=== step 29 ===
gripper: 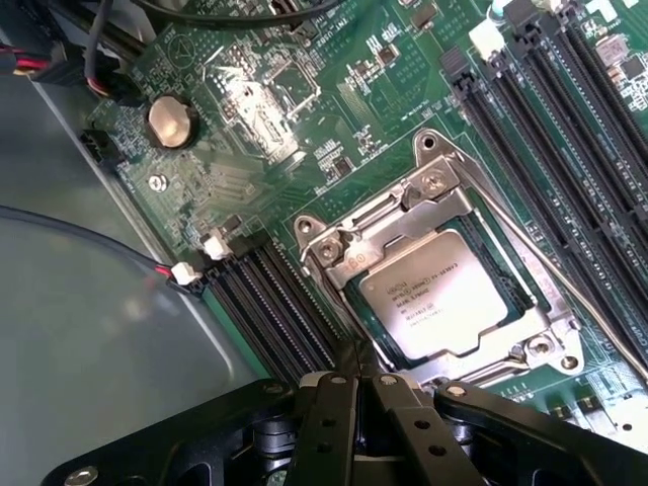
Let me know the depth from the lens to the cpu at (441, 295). ~14.5 centimeters
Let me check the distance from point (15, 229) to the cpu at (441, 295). ~15.0 centimeters
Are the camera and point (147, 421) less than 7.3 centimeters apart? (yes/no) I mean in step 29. no
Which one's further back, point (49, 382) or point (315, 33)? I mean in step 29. point (315, 33)
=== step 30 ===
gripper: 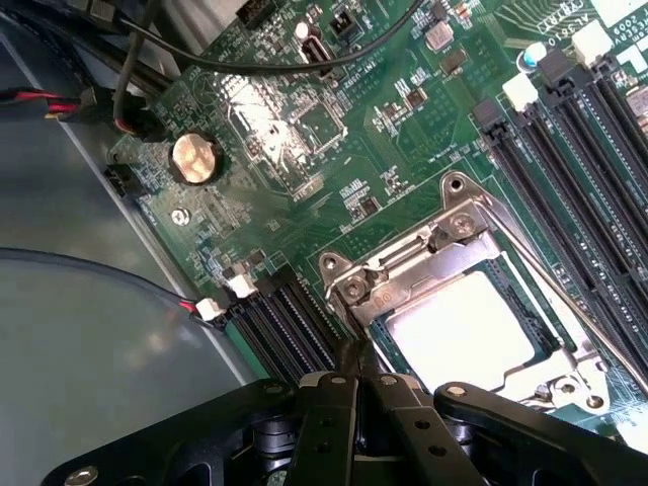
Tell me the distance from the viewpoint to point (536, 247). ~13.7 centimeters
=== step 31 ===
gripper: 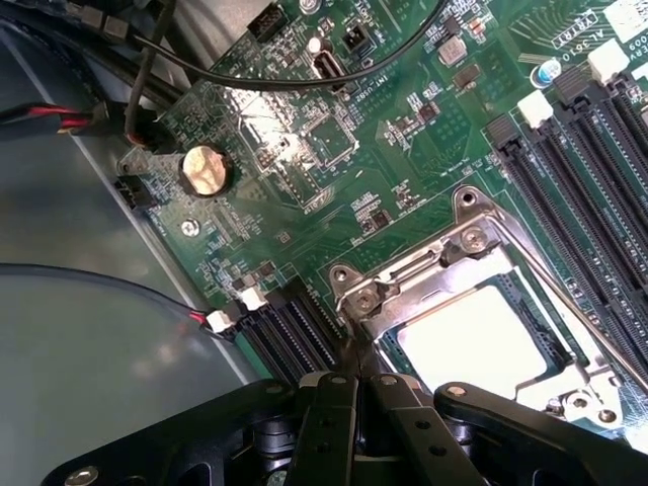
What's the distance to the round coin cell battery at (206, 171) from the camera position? ~16.3 centimeters
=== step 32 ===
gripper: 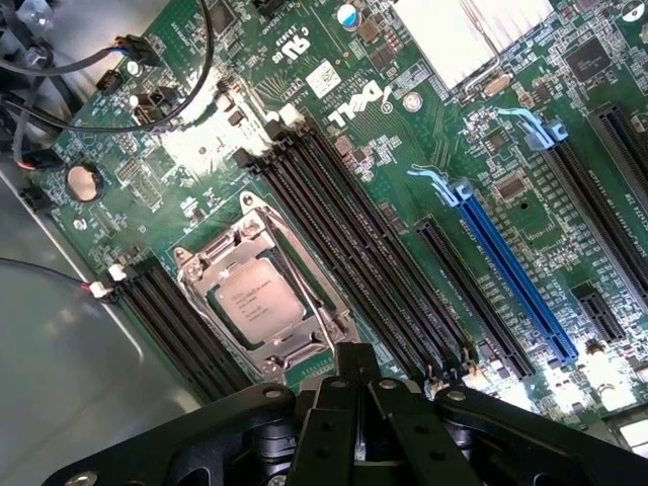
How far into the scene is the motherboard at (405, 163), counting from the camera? ~18.4 centimeters
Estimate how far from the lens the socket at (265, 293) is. ~21.5 centimeters
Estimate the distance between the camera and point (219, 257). ~21.9 centimeters
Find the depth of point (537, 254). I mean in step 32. ~18.1 centimeters
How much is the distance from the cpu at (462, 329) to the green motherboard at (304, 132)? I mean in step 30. ~9.5 centimeters
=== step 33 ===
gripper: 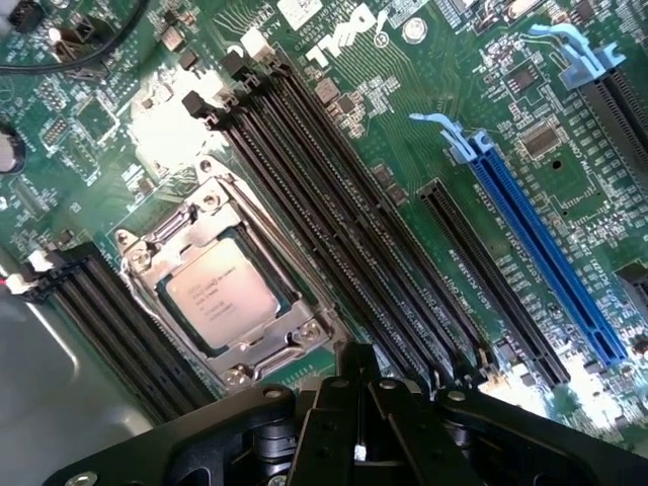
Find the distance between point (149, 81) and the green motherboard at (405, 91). ~10.3 centimeters
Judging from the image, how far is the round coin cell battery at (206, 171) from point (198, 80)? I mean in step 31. ~3.7 centimeters
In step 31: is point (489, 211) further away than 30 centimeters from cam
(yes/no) no
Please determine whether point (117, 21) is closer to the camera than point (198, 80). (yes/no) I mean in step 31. yes
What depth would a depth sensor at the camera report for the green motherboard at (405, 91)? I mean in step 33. ~14.2 centimeters
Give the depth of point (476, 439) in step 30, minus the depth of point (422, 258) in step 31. -4.8 centimeters
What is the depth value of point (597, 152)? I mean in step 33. ~13.4 centimeters
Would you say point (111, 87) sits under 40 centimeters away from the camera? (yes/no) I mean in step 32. yes
